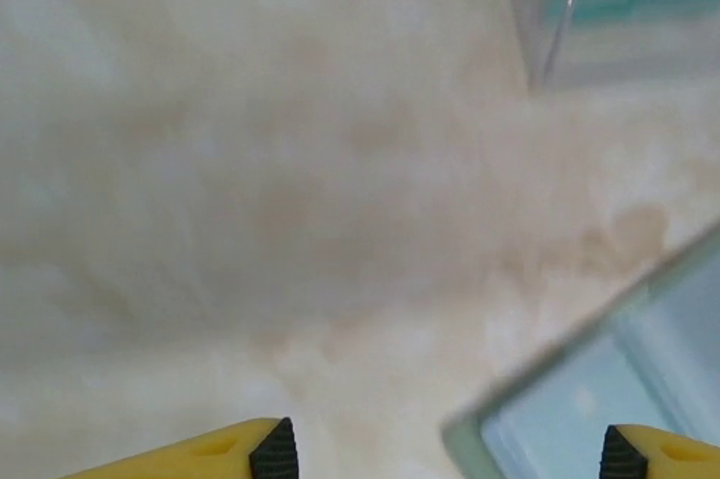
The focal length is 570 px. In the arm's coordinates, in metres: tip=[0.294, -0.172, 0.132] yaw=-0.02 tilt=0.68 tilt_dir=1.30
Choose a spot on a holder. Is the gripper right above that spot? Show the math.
Holder: pixel (700, 383)
Where the gripper would land: (385, 399)
Gap right in the image ≈ 0.122 m
Gap up in the image ≈ 0.005 m
Image right, in the arm's axes = (cos(yaw), sin(yaw)) = (cos(-0.02), sin(-0.02)) = (1.000, -0.020)
Image up, in the arm's axes = (-sin(yaw), cos(yaw)) = (0.020, 1.000)
Move = gap right × image right + gap up × image up = 0.122 × (1.000, -0.020) + 0.005 × (0.020, 1.000) = (0.122, 0.003) m
Target = tip + move = (0.294, -0.172) + (0.122, 0.003) = (0.416, -0.169) m
Distance to move = √(0.122² + 0.003²) = 0.122 m
Lined up (within 0.02 m)? 0.122 ≥ 0.02, so no
